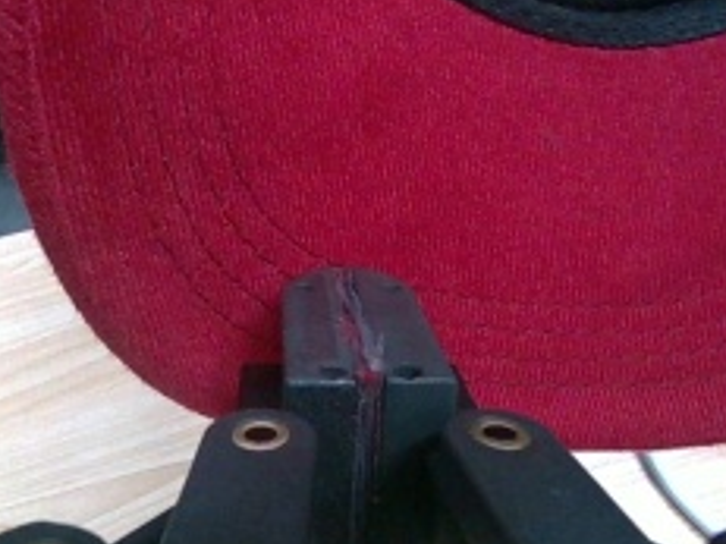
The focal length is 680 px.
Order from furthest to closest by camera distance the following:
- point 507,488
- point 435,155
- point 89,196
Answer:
point 435,155
point 89,196
point 507,488

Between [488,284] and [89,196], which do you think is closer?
[89,196]

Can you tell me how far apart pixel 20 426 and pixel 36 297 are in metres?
0.09

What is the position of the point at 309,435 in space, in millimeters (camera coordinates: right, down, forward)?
(-6, 17, 72)

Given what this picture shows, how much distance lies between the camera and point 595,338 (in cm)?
13.6

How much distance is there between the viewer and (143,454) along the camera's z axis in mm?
258

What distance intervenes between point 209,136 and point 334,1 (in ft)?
0.10

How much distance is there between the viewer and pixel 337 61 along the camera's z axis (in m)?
0.12

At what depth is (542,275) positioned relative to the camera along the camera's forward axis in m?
0.14

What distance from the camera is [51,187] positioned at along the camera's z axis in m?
0.08

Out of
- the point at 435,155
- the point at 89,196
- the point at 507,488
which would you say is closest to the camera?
the point at 507,488

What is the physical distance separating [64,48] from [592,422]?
0.365 ft

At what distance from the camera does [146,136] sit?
9.3cm

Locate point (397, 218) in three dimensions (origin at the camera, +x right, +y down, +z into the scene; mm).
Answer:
(6, -10, 129)

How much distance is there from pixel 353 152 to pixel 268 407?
2.14 inches

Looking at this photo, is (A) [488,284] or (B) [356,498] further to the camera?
(A) [488,284]

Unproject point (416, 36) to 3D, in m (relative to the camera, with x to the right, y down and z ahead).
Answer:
(0.009, -0.041, 0.124)

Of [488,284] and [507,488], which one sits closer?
[507,488]

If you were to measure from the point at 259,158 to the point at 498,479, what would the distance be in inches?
2.56

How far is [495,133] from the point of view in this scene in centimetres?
13.2

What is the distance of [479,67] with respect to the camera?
0.13m

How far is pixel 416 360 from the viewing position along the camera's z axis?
8.4cm

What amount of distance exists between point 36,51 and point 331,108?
5.2cm
